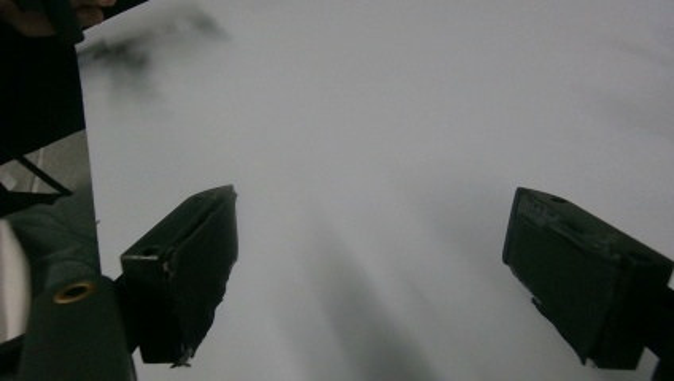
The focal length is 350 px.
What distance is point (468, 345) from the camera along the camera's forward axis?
0.13m

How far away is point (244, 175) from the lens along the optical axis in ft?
0.72

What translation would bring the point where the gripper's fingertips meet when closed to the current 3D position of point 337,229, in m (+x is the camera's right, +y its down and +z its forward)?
(-0.008, 0.014, 0.065)

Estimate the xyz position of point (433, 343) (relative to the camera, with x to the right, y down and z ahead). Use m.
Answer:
(0.038, 0.060, 0.134)

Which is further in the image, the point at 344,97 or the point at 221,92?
the point at 221,92

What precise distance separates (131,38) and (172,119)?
0.23 metres

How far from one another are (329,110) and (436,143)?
8.0cm

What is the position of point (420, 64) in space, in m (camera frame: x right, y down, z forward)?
(0.061, -0.091, 0.250)

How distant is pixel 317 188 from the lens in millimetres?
198

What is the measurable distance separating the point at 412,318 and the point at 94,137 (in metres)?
0.30

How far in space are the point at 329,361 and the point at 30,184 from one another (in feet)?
5.77

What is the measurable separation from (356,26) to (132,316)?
304 millimetres

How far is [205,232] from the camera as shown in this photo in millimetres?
77

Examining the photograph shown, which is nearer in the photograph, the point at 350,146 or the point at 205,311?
the point at 205,311

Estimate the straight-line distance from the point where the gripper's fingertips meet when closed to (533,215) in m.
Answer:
0.05

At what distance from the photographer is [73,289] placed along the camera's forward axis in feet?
0.20

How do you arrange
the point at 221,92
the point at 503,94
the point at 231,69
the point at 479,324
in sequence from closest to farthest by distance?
the point at 479,324 → the point at 503,94 → the point at 221,92 → the point at 231,69

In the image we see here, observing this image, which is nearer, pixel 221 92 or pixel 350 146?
pixel 350 146

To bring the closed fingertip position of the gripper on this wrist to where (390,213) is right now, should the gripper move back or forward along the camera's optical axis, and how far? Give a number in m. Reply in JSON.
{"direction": "forward", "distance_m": 0.064}

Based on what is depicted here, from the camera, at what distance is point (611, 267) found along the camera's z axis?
61 mm

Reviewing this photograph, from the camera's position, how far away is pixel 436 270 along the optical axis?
0.15 m

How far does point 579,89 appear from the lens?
19.8 centimetres

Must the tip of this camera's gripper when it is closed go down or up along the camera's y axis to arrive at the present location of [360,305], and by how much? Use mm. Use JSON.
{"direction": "down", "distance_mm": 44}

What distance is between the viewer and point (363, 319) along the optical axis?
146 millimetres

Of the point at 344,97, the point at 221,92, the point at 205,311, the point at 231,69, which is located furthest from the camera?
the point at 231,69

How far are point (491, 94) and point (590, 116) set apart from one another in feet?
0.17

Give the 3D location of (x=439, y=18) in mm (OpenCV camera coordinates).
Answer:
(85, -143, 285)
